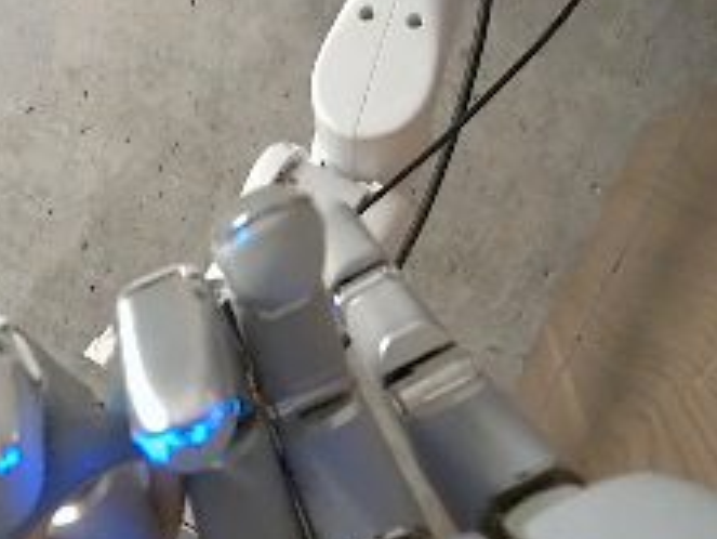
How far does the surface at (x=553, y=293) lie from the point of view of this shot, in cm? Maybe 89.9 centimetres.
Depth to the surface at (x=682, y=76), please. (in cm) The camera is 86.8 centimetres from the surface at (x=682, y=76).
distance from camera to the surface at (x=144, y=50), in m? Its depth is about 0.952 metres.
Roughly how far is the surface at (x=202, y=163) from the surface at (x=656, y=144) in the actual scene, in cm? 49.6 centimetres
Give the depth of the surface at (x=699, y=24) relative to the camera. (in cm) I'd estimate 86.3 centimetres.
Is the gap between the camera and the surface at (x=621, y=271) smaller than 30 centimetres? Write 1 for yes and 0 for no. 0
